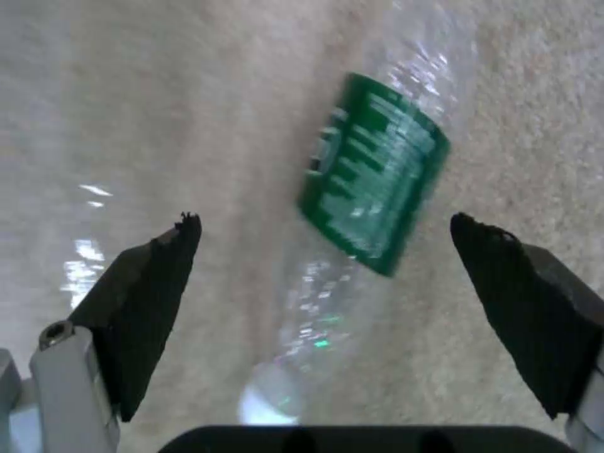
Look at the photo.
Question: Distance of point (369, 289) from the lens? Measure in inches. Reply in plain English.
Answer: The distance between the camera and point (369, 289) comes out to 7.5 in.

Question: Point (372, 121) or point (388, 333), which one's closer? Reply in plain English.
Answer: Between point (388, 333) and point (372, 121), the lens is nearest to point (372, 121).

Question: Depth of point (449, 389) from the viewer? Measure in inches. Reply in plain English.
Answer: From where the picture was taken, point (449, 389) is about 7.5 in away.

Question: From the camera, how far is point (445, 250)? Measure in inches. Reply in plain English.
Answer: Point (445, 250) appears at a camera distance of 7.3 in.

